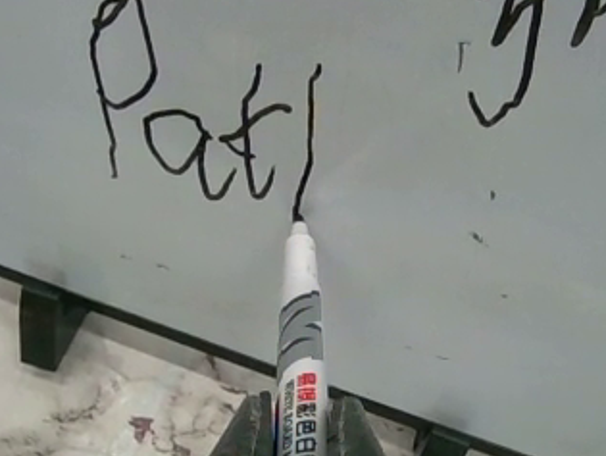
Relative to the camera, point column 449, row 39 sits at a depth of 0.162 m.
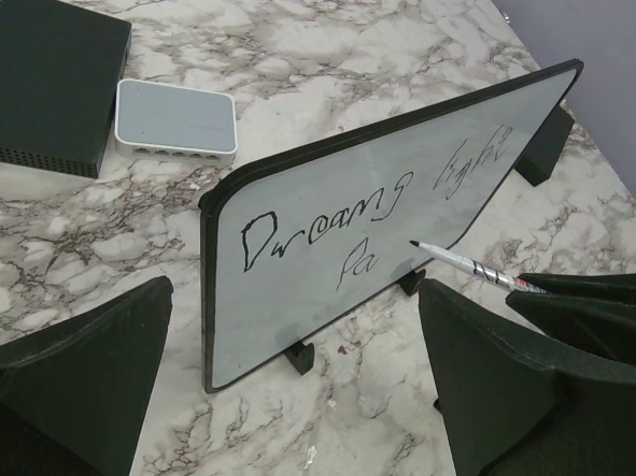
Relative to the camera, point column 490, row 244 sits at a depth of 0.499 m.
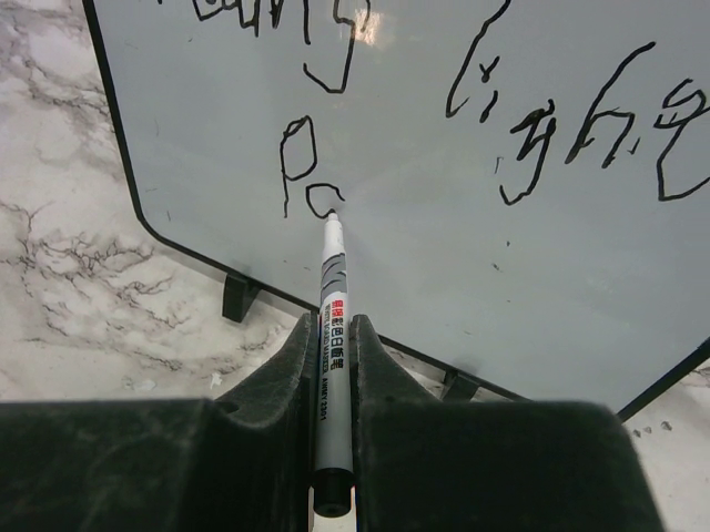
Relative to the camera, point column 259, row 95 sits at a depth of 0.181 m.
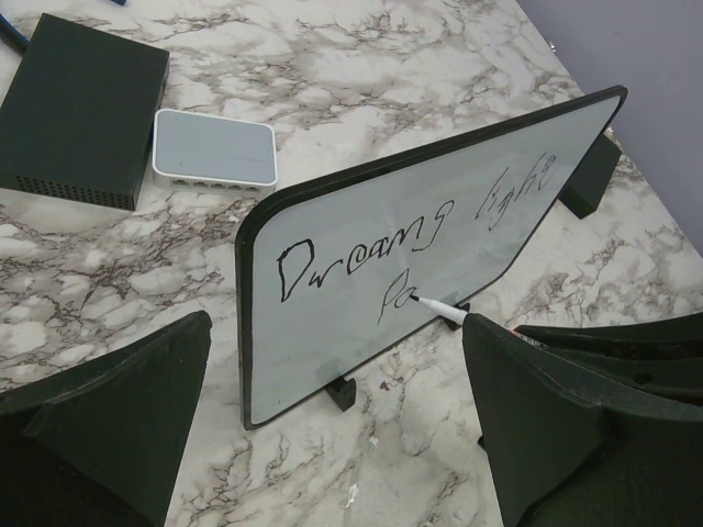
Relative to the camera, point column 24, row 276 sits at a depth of 0.299 m.
